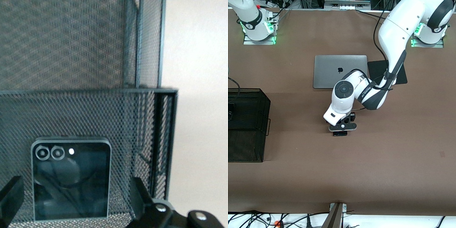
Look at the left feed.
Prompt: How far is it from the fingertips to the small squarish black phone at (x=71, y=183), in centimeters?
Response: 1.3 cm.

